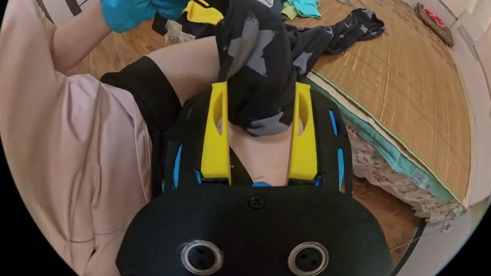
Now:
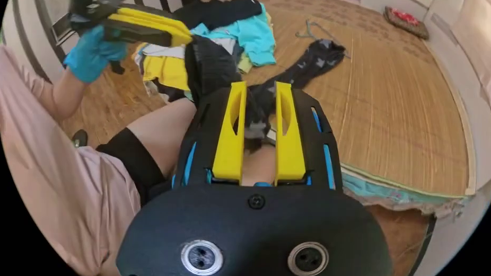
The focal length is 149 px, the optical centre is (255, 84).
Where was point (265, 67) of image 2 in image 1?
[310, 19]
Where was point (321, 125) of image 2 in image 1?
on the gripper
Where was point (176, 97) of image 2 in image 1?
[206, 34]
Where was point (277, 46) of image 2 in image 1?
[319, 4]
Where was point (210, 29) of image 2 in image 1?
out of view
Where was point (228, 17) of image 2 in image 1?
out of view
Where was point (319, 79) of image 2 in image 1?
[363, 43]
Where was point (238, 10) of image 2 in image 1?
out of view
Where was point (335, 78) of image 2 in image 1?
[376, 47]
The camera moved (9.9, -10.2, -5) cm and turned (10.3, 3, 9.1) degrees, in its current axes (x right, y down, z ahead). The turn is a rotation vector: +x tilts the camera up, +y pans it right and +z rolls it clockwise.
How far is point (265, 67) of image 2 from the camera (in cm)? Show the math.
In image 1: (310, 19)
Lens distortion: too large to triangulate
Estimated depth ≈ 58.8 cm
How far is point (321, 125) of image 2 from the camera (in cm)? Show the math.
In image 1: it moves with the camera, so can't triangulate
Estimated depth ≈ 8.1 cm
